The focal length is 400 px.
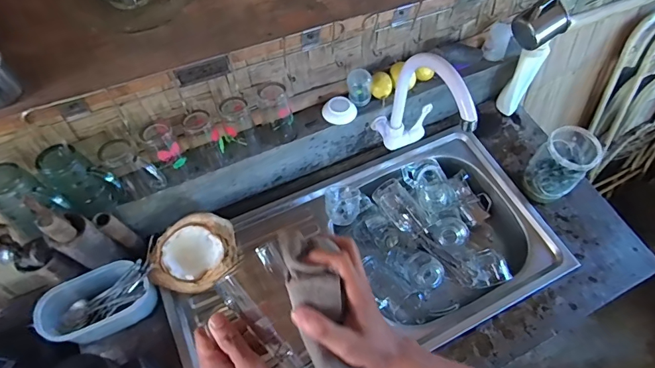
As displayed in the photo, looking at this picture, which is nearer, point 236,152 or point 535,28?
point 535,28

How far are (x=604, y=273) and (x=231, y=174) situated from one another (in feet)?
2.527

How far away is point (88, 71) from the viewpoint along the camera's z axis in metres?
0.433

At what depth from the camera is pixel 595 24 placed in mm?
1060

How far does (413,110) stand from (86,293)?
28.76 inches

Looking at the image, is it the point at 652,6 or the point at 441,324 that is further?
the point at 652,6

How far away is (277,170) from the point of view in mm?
841

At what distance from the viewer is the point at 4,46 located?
0.430 meters

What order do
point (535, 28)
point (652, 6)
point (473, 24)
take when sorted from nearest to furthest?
point (535, 28)
point (473, 24)
point (652, 6)

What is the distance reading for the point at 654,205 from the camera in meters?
1.595

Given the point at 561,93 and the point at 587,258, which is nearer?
the point at 587,258

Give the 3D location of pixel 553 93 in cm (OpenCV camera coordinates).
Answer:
(67.7, -27.0, 117.2)

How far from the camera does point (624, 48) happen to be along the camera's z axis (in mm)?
1149

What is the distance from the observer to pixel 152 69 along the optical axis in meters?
0.446

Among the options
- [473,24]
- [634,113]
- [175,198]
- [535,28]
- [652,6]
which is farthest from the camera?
[634,113]

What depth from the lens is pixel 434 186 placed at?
34.92 inches

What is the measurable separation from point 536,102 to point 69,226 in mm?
1216

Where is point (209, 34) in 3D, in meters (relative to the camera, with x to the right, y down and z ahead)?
(-0.135, -0.172, 0.474)

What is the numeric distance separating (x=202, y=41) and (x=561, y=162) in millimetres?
658

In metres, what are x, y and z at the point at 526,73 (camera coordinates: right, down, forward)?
(0.443, -0.246, 0.880)

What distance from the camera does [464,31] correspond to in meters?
0.897

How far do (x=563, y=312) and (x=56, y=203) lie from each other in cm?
90.3

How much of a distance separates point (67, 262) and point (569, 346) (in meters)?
1.740
